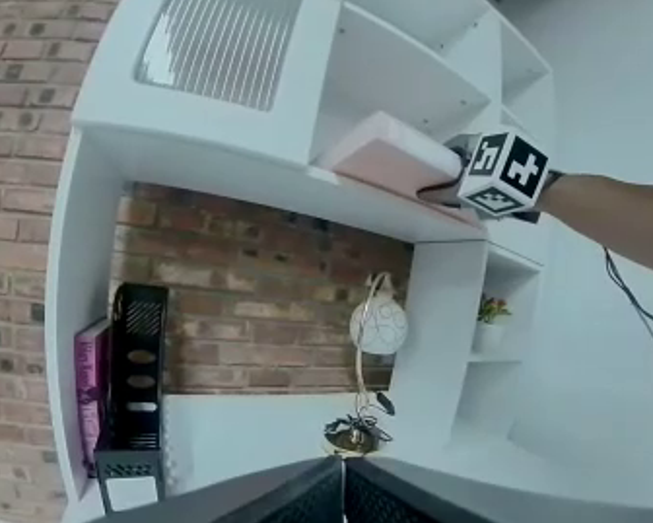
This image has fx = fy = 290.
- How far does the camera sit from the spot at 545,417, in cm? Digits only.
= 64.1
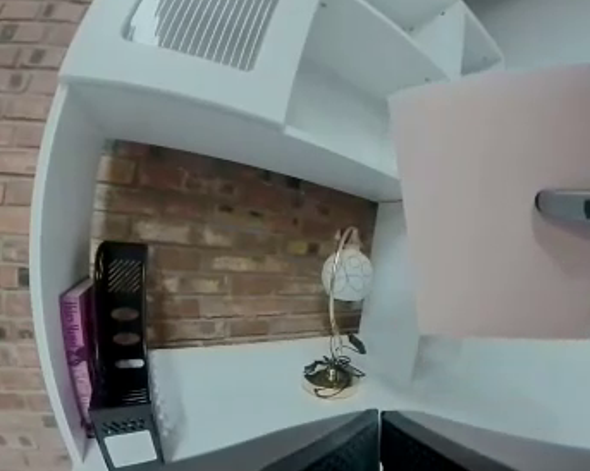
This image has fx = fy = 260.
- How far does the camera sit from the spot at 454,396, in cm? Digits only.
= 50.2
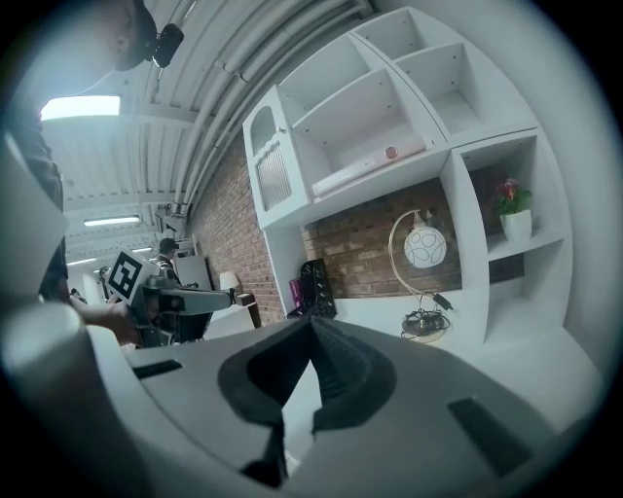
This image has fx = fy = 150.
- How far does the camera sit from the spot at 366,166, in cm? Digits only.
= 33.2
